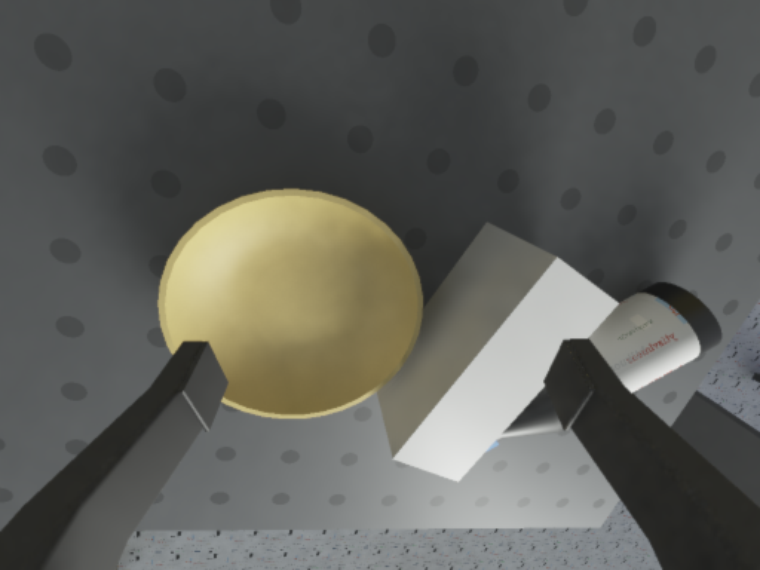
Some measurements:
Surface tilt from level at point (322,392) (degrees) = 50
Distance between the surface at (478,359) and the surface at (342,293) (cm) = 8.8
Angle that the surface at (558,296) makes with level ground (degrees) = 0
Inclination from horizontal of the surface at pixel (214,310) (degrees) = 34
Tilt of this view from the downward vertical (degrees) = 25
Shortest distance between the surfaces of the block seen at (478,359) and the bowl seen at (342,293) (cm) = 0.4
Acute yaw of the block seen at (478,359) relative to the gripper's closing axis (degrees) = 56
